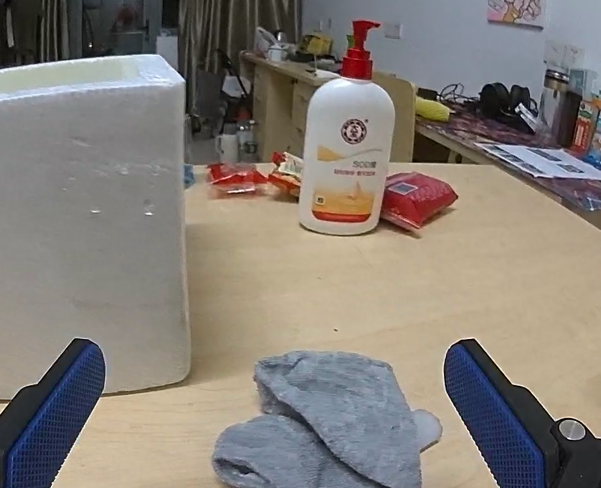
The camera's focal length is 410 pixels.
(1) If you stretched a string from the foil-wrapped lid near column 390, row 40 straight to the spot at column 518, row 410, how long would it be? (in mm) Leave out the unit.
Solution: Foil-wrapped lid not found.
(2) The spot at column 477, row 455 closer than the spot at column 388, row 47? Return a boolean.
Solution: True
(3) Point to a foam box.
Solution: column 20, row 226
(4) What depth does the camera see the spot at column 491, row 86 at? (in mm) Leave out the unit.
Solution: 1127
